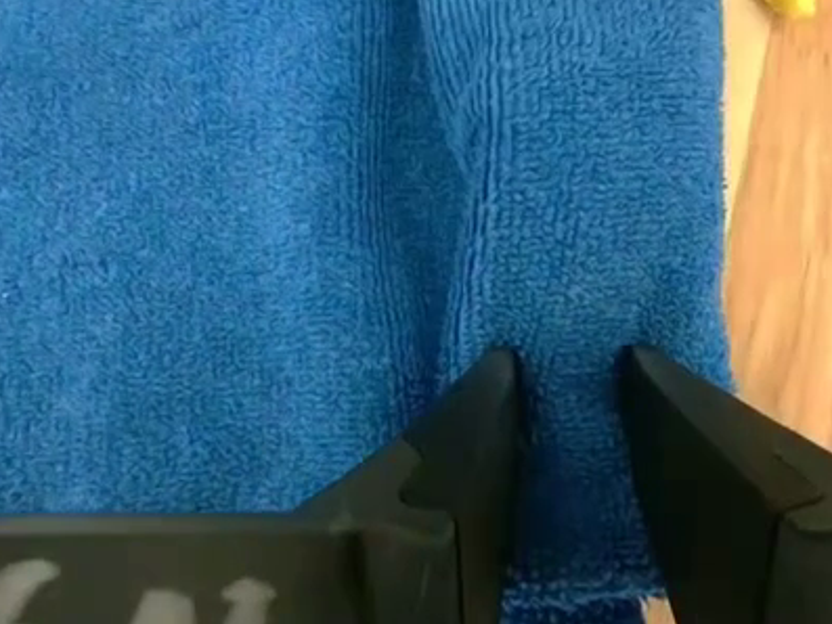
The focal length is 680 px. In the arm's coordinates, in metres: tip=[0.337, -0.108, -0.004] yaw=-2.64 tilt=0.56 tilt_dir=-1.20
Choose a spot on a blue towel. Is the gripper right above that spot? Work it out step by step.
Blue towel: at (612, 86)
Spot straight below the gripper: (565, 378)
Gap right in the image ≈ 0.007 m
Gap up in the image ≈ 0.045 m
Image right, in the arm's axes = (cos(yaw), sin(yaw)) = (cos(-2.64), sin(-2.64)) = (-0.877, -0.481)
Image up, in the arm's axes = (-sin(yaw), cos(yaw)) = (0.481, -0.877)
Move = gap right × image right + gap up × image up = 0.007 × (-0.877, -0.481) + 0.045 × (0.481, -0.877) = (0.016, -0.043) m
Goal = tip + move = (0.337, -0.108) + (0.016, -0.043) = (0.353, -0.151) m
Distance to move = √(0.016² + (-0.043)²) = 0.046 m
Lined up (within 0.02 m)? 0.046 ≥ 0.02, so no
